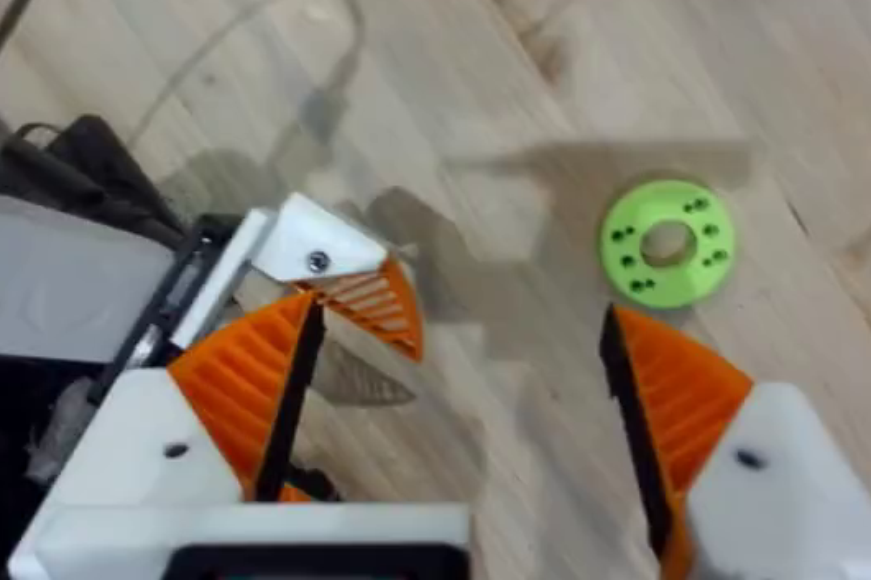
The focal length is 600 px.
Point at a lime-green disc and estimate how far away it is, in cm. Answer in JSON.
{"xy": [664, 201], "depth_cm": 40.3}
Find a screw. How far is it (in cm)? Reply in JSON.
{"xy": [317, 260], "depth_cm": 27.9}
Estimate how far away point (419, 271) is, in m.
0.452
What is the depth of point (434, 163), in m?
0.435
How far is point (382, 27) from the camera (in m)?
0.422
